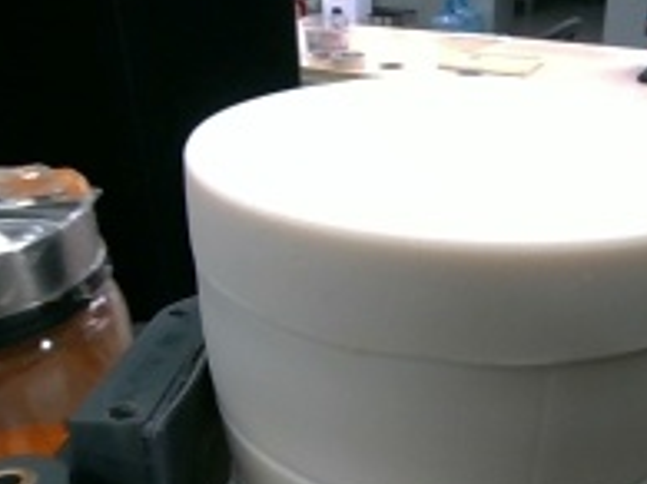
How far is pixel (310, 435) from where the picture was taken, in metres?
0.060 m.
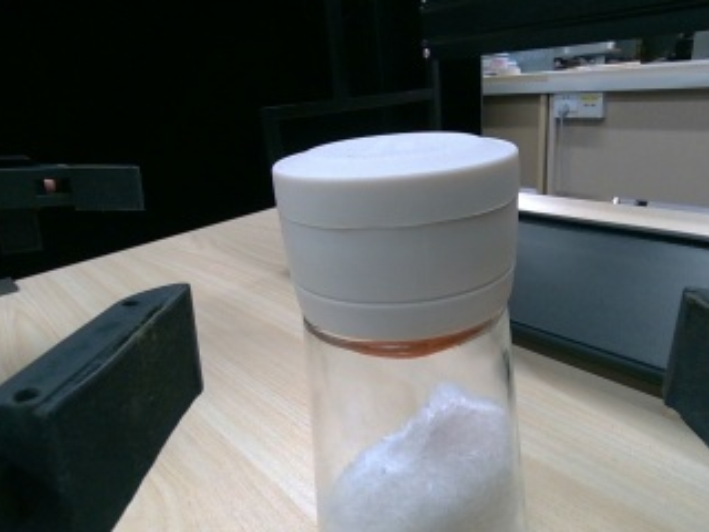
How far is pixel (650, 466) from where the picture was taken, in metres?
0.201 m.
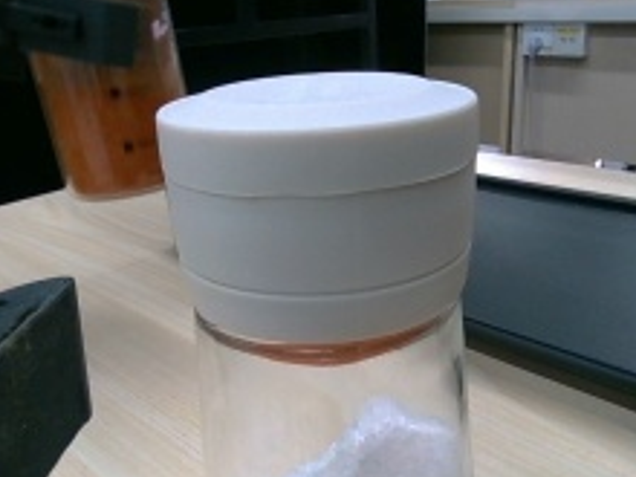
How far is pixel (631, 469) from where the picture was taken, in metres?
0.226 m.
